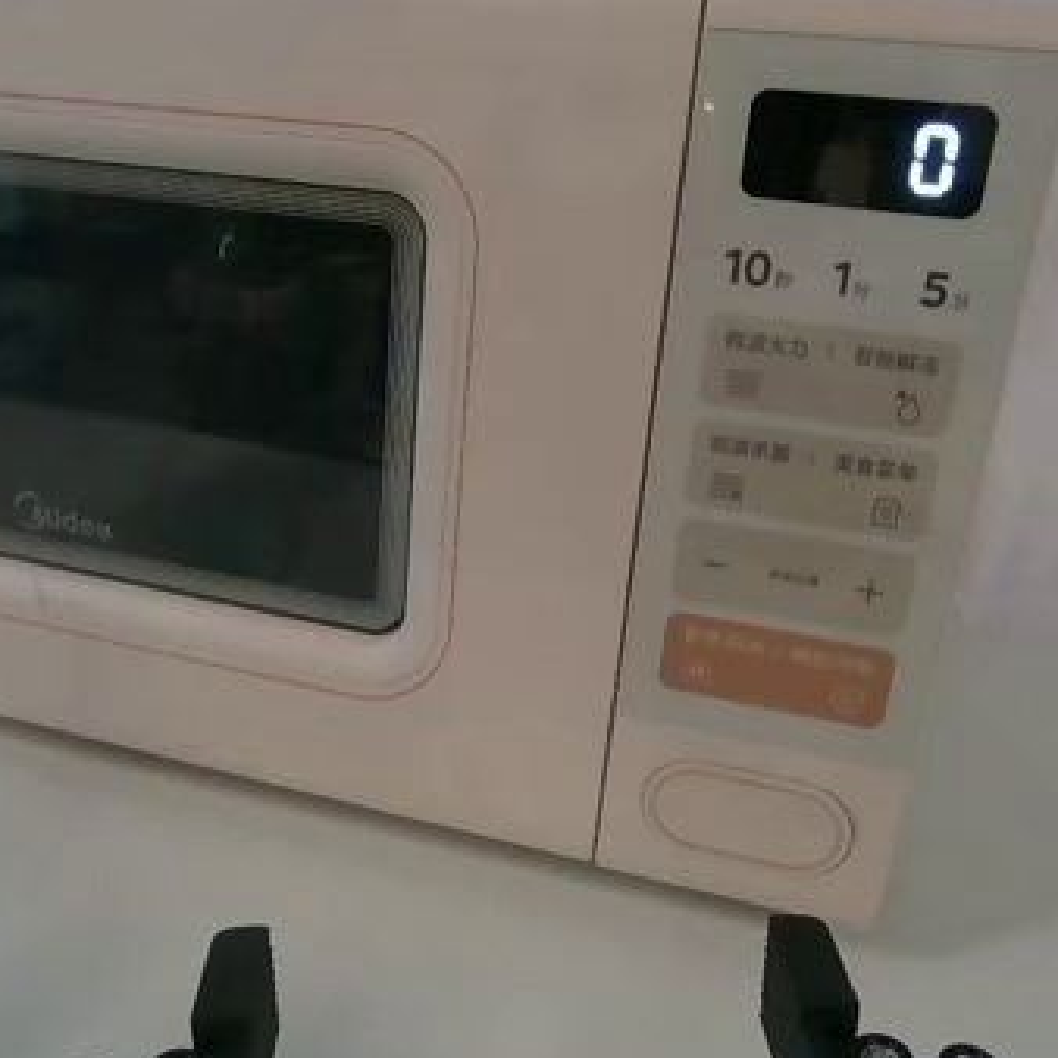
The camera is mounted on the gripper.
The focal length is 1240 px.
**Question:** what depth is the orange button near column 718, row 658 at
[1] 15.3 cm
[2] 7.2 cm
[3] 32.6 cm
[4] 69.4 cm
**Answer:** [3] 32.6 cm

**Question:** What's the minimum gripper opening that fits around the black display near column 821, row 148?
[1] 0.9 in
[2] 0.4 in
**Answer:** [1] 0.9 in

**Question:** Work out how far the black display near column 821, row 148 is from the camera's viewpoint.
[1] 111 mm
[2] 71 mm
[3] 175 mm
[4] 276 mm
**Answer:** [4] 276 mm

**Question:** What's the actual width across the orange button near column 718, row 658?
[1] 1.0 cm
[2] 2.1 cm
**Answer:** [2] 2.1 cm

